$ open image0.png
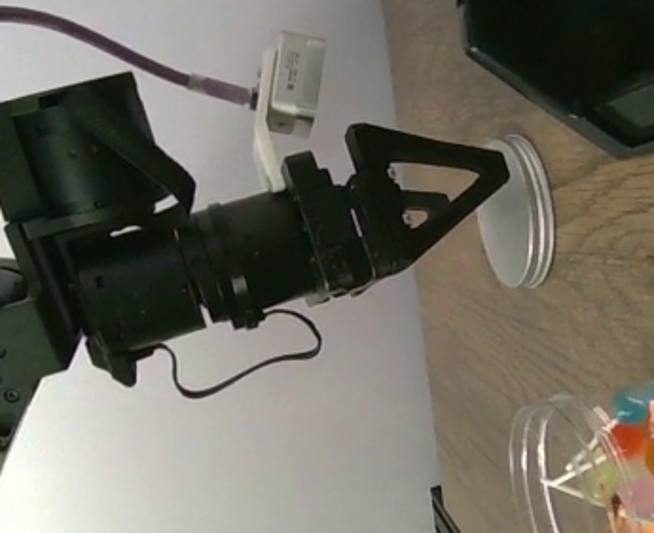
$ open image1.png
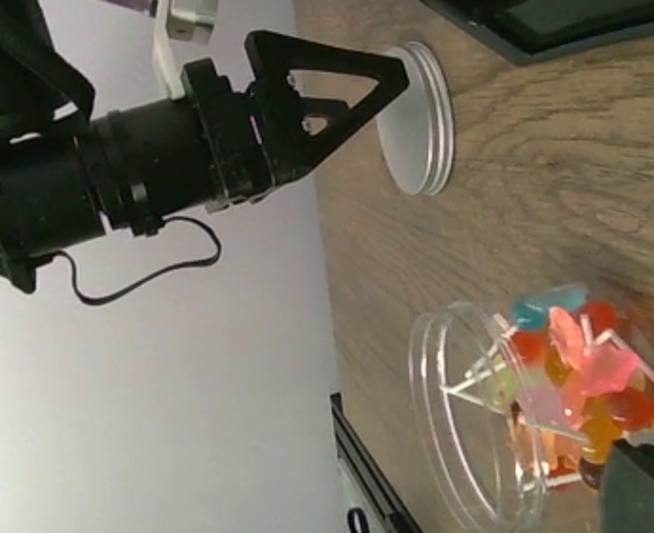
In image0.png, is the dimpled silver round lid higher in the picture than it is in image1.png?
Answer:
no
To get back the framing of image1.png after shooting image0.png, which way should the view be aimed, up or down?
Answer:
down
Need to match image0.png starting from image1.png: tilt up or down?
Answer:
up
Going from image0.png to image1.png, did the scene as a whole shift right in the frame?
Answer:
no
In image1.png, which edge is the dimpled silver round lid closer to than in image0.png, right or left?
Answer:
left
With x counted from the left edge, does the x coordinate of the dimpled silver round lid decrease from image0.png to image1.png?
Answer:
yes
